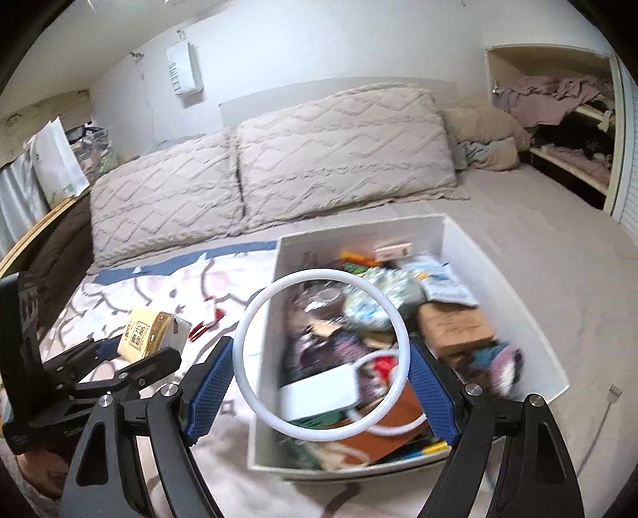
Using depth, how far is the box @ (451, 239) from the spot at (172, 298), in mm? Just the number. 542
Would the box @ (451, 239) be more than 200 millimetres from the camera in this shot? Yep.
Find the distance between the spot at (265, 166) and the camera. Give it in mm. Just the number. 670
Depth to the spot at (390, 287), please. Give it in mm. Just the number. 276
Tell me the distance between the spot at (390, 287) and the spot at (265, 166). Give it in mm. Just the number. 573
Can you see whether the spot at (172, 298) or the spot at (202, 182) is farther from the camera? spot at (202, 182)
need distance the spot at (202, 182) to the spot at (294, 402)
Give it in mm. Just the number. 703
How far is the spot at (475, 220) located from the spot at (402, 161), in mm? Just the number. 266
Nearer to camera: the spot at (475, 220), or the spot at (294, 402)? spot at (294, 402)
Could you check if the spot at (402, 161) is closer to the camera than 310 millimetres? Nope.
